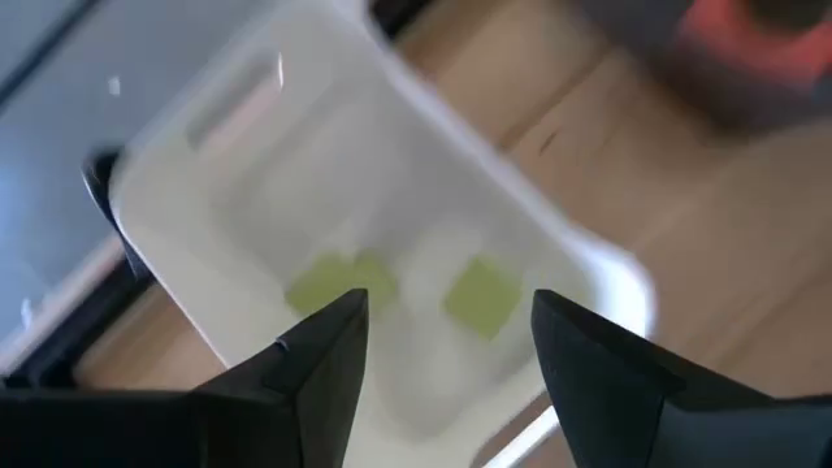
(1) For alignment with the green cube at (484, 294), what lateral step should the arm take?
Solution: 2.0 centimeters to the right
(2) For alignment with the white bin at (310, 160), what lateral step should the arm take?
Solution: 7.4 centimeters to the left
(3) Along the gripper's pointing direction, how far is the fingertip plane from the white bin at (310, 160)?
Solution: 15.0 centimeters
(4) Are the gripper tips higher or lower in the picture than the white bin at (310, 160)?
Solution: lower
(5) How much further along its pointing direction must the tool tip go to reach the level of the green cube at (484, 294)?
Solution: 8.2 centimeters
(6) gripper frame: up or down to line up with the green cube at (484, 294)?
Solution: down
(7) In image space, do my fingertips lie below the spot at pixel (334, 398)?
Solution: no
